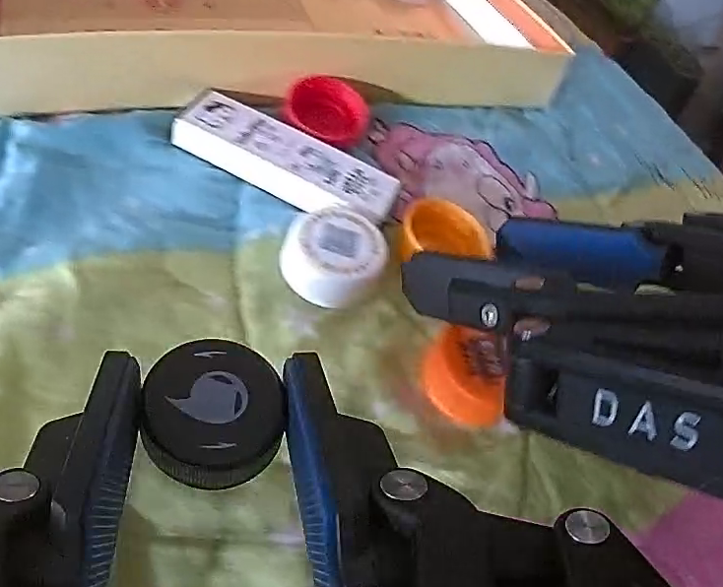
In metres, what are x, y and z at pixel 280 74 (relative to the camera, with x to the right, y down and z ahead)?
(-0.028, -0.081, 0.214)

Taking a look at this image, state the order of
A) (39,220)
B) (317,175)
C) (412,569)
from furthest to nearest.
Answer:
(317,175) → (39,220) → (412,569)

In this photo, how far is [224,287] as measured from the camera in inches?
6.69

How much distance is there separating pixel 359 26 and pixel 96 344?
0.700 feet

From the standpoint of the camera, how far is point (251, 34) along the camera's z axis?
0.636 ft

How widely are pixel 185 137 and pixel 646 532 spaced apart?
0.650 ft

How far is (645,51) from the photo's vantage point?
1.23 metres

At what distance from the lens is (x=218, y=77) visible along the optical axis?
0.667ft

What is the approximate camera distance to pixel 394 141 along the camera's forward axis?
0.23 meters

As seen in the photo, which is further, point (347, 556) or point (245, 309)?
point (245, 309)

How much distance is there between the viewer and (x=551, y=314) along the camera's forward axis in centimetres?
12.3

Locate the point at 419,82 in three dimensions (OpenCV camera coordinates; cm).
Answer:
(2.7, -8.7, 24.5)

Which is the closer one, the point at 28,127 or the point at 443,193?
the point at 28,127

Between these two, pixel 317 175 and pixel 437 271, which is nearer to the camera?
pixel 437 271

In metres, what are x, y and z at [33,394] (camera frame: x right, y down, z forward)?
(-0.078, 0.027, 0.131)

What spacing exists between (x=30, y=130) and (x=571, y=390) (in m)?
0.18

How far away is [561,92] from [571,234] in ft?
0.53

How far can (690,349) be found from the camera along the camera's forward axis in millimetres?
95

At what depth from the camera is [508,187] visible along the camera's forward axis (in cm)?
23.9

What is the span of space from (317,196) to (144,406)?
0.10 meters

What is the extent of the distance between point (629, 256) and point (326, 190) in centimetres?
9.8

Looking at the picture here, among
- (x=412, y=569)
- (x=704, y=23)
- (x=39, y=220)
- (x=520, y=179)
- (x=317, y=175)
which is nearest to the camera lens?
(x=412, y=569)

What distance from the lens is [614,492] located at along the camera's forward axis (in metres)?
0.17
